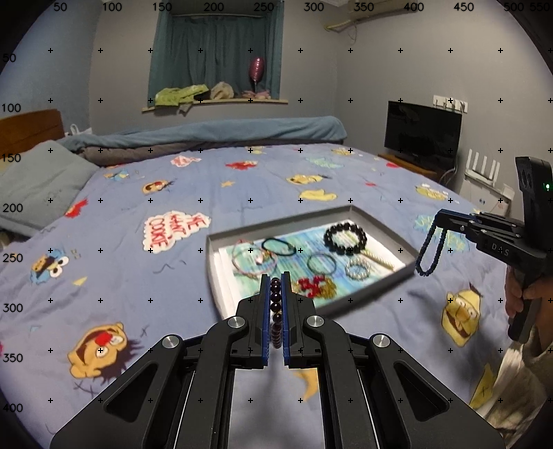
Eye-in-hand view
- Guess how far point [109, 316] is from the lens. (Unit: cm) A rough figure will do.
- Roughly 21 centimetres from the viewpoint.
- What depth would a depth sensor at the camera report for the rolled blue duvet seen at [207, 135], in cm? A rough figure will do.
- 106 centimetres.
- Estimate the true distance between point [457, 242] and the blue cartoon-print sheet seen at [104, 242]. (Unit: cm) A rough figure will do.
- It comes to 78 centimetres.
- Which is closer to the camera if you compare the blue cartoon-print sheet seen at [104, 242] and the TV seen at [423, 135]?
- The nearer one is the blue cartoon-print sheet.
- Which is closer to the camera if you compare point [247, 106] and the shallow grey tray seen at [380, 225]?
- The closer one is the shallow grey tray seen at [380, 225].
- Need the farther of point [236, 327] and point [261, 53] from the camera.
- It would be point [261, 53].
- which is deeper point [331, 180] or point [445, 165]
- My answer is point [445, 165].
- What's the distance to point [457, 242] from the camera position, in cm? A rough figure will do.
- It's about 36 centimetres away.
